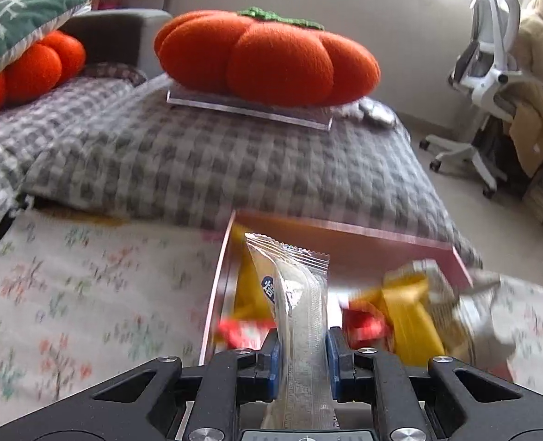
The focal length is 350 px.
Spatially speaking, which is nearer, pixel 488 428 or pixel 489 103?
pixel 488 428

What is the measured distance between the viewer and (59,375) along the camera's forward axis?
21.0cm

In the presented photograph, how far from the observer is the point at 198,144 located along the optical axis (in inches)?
15.26

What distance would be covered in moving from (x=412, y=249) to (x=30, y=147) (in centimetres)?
49.2

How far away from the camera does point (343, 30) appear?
188.0 centimetres

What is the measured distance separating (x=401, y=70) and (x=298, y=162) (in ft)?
6.646

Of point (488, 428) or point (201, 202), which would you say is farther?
point (201, 202)

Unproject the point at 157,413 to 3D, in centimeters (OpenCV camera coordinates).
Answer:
(-2.8, 4.4, 6.9)

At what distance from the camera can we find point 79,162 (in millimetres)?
356

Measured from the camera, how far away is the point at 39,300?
257 millimetres

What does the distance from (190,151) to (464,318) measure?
324 mm

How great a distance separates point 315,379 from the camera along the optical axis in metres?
0.119

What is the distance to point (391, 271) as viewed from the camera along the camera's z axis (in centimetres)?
37.0

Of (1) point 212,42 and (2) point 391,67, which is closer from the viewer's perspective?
(1) point 212,42

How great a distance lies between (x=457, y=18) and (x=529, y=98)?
912 millimetres

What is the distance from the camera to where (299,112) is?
1.576 ft

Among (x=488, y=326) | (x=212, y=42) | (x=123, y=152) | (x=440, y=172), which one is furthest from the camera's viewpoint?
(x=440, y=172)

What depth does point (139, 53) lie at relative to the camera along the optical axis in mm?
640

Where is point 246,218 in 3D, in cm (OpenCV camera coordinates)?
(-2.5, -0.2, 34.8)

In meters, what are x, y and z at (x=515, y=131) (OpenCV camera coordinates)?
(1.150, -0.462, 1.324)

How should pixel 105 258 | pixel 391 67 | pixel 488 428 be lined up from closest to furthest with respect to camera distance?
pixel 488 428 < pixel 105 258 < pixel 391 67

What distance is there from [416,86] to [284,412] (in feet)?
7.814

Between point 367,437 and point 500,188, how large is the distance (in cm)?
208.5
